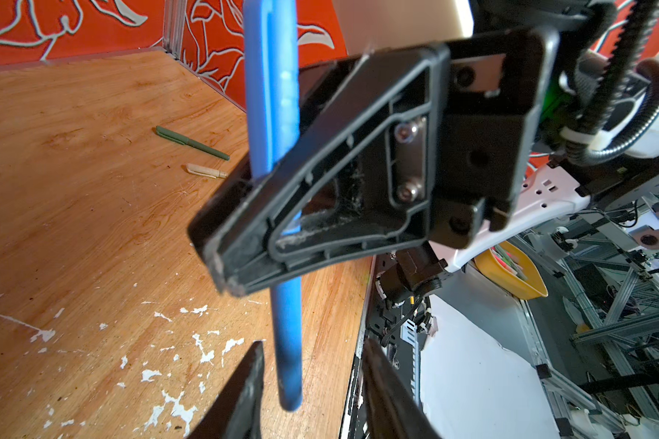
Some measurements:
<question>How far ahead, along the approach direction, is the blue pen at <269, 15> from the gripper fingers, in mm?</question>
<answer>11 millimeters in the pointing direction.</answer>
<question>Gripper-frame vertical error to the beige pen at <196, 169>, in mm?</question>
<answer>You'd move 53 millimeters down.</answer>
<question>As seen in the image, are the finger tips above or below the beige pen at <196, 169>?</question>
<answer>In the image, the finger tips are below the beige pen at <196, 169>.</answer>
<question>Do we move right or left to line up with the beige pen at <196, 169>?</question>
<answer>Going by the photo, left.</answer>
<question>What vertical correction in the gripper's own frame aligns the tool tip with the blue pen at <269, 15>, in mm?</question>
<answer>It's 100 millimeters up.</answer>
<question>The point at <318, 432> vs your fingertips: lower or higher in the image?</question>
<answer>The point at <318, 432> is lower in the image.</answer>
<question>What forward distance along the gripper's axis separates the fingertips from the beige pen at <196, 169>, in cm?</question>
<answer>Looks like 38.1 centimeters.</answer>
